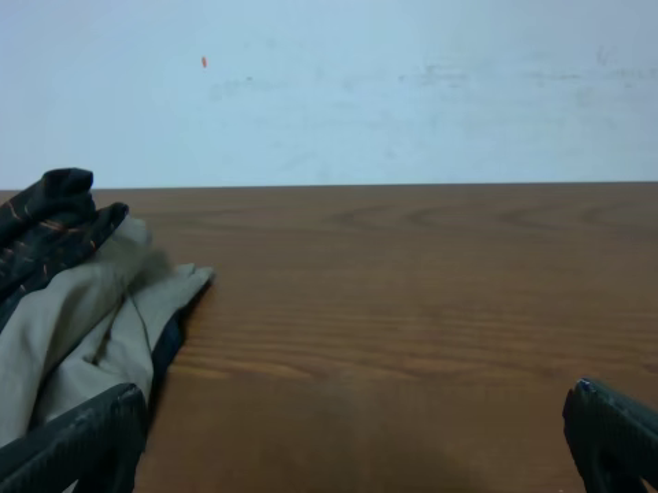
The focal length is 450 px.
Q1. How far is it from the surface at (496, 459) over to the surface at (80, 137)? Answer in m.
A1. Approx. 0.630 m.

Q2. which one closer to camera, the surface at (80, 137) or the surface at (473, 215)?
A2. The surface at (473, 215).

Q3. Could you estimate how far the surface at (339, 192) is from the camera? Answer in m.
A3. Approx. 0.599 m.

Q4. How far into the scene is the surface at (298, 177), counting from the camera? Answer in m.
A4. Approx. 0.616 m.

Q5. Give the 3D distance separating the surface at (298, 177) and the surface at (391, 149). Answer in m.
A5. Approx. 0.132 m.

